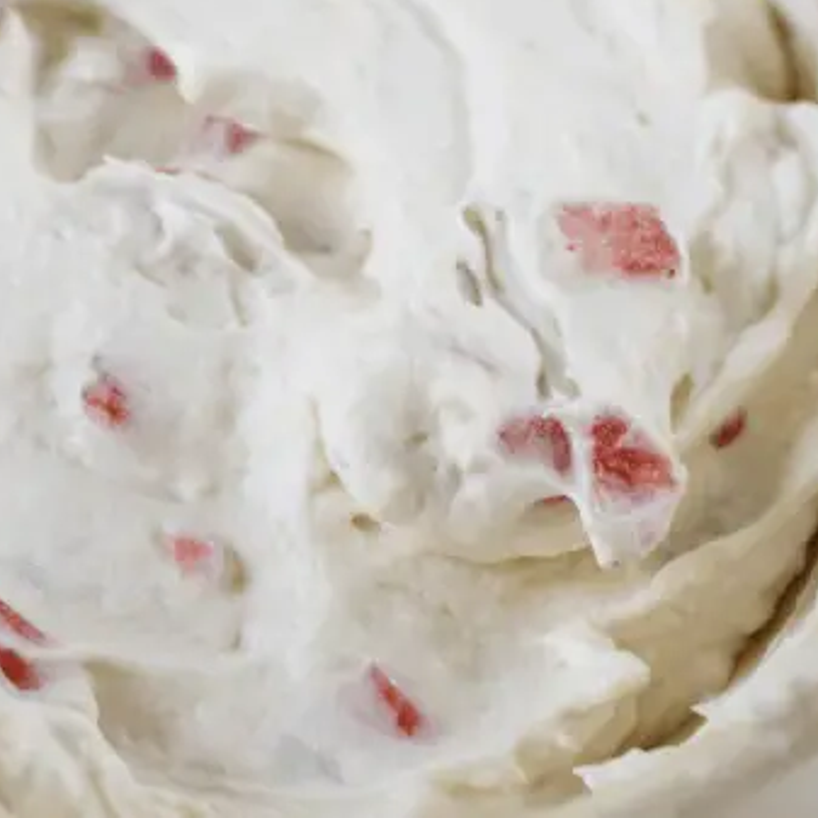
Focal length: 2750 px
the pink strawberry bit located at (620, 241) physical width: 0.8 centimetres
est. length of the pink strawberry bit located at (620, 241): 1.4 centimetres
the pink strawberry bit located at (620, 241) camera range: 30.2 centimetres
